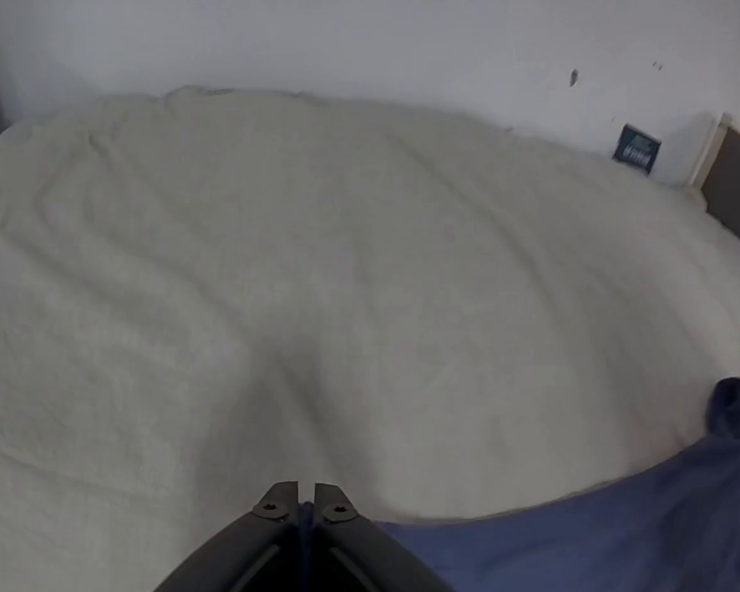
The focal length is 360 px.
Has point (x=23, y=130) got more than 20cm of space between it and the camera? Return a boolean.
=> True
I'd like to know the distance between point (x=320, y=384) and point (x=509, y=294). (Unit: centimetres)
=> 18.6cm
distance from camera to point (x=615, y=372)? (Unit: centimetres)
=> 26.2cm
